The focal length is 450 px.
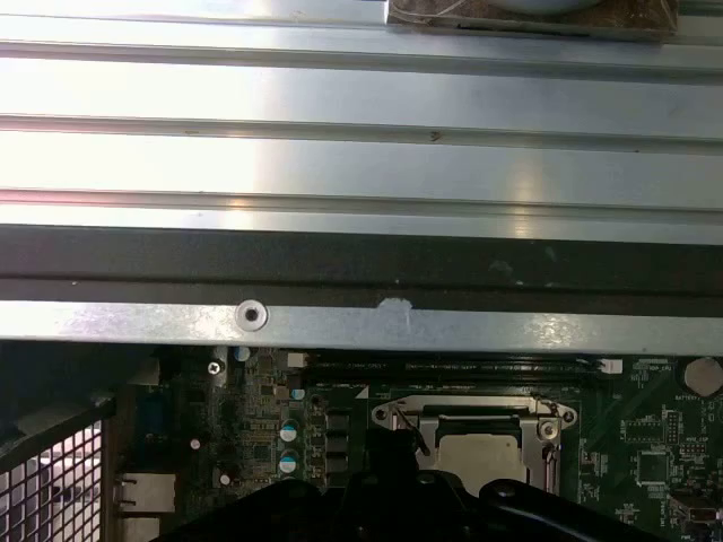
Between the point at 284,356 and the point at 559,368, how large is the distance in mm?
136

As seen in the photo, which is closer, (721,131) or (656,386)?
(656,386)

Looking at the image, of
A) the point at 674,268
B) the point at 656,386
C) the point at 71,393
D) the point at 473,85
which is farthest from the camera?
the point at 473,85

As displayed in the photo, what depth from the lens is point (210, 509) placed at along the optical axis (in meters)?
0.22

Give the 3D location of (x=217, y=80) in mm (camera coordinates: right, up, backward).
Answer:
(-78, 107, -245)

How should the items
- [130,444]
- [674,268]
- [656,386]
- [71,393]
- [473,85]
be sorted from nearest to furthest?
[674,268]
[71,393]
[130,444]
[656,386]
[473,85]

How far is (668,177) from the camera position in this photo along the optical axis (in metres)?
0.25

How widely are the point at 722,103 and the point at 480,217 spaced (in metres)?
0.15

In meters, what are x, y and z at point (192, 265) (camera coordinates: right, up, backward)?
(-0.026, 0.002, -0.070)

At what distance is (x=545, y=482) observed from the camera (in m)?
0.22

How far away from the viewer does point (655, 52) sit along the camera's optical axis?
9.91 inches

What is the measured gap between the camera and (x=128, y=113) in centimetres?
24.2

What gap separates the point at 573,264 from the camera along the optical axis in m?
0.07

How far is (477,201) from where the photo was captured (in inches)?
9.94

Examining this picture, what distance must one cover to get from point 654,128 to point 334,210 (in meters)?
0.19

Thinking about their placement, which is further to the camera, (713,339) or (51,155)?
(51,155)

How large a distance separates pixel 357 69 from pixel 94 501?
243mm

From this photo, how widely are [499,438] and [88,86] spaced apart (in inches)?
11.14

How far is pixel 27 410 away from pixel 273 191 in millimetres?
163

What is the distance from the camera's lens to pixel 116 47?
243 millimetres

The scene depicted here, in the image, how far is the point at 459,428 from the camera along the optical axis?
0.22 m

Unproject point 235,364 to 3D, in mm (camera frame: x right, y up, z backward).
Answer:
(-60, -43, -219)
